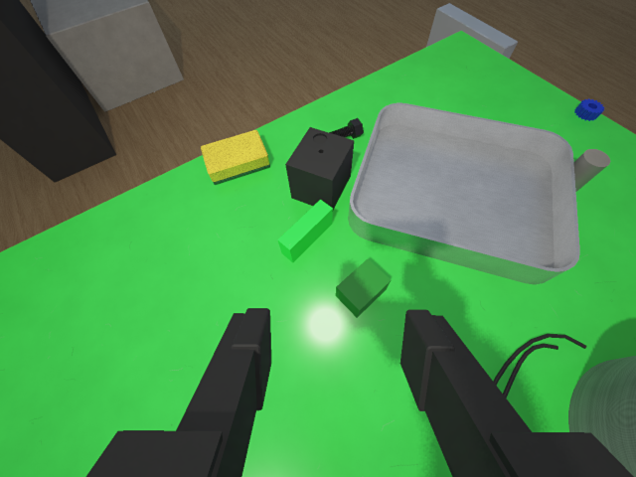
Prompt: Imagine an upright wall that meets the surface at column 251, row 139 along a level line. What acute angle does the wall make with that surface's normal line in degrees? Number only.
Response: 0

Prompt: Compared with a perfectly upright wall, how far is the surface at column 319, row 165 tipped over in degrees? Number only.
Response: 90

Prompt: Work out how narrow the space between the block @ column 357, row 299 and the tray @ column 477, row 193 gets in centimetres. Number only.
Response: 4.1

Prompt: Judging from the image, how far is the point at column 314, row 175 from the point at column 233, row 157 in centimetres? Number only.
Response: 14.1

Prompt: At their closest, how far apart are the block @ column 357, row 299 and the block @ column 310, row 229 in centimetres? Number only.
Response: 6.7

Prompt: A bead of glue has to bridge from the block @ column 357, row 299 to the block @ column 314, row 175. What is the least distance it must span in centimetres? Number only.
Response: 9.1

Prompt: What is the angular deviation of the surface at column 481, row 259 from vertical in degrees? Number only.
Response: 0

